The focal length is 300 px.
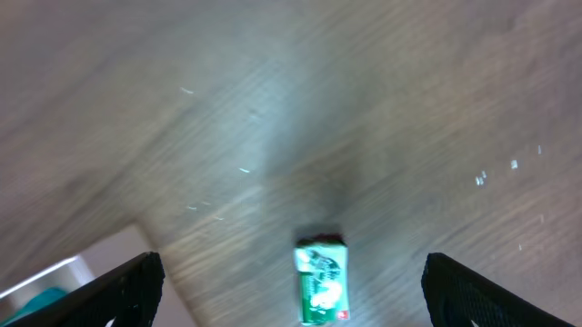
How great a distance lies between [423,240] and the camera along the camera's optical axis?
0.343 meters

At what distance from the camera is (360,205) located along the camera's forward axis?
342mm

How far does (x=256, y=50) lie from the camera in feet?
1.087

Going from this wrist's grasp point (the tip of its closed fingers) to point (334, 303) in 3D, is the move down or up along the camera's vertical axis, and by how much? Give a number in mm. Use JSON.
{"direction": "down", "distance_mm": 123}

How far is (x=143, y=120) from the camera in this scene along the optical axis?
33.9cm

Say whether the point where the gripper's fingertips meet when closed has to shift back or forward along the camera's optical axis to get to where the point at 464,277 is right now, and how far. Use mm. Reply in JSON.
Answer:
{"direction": "back", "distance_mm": 22}

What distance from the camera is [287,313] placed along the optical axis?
1.157 ft

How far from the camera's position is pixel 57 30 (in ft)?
1.092

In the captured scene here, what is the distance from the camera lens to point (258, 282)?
350mm

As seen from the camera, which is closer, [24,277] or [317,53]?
[317,53]

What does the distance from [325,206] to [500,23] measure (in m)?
0.283

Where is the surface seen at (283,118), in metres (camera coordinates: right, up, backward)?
(-0.006, 0.050, -0.336)

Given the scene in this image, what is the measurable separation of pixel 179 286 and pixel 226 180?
0.142 meters

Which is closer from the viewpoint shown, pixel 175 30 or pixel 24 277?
pixel 175 30

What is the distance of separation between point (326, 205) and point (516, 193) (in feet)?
0.721

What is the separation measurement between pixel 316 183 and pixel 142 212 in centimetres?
20.8

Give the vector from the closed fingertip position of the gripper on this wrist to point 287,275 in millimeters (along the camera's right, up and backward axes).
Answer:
(0, -100, -255)

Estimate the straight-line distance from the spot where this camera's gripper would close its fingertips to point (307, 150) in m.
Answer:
0.249

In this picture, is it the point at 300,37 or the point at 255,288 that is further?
the point at 255,288

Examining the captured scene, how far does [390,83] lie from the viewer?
1.087 feet

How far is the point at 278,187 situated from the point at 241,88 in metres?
0.121

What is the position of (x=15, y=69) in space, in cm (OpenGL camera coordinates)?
(-31.4, 10.7, -33.7)

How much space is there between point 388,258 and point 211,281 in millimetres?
212

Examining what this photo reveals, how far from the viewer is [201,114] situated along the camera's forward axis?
33.7 cm

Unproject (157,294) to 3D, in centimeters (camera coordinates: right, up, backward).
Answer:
(-4.2, -4.3, -9.5)
